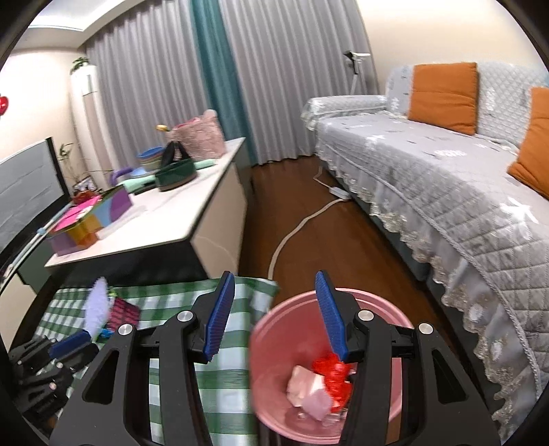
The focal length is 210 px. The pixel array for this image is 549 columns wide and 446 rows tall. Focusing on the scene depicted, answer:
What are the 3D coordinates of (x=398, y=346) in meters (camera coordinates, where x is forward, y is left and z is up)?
(0.061, -0.048, -0.047)

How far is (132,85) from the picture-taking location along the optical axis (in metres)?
1.508

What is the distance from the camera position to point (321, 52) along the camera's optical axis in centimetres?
154.5

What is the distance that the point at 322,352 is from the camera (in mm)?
411

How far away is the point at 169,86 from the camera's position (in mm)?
1610

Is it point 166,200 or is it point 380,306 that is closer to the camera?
point 380,306

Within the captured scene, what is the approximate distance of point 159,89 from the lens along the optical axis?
5.258 feet

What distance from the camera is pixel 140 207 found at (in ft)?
1.552

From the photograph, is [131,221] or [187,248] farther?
[131,221]

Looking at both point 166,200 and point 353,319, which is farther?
point 166,200

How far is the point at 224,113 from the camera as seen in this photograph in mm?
1778

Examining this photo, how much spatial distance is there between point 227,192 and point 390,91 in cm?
159.4

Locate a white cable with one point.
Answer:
(299, 226)

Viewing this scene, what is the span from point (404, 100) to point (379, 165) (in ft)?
3.382

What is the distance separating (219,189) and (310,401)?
0.565m

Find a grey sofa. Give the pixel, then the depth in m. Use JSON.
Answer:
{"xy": [446, 178], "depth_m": 0.339}

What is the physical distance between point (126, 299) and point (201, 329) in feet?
1.357

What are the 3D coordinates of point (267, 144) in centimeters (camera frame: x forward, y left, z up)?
(206.8, 7.2, 83.3)

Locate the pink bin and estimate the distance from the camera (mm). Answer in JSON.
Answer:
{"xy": [275, 343], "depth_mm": 326}

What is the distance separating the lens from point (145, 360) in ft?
0.200
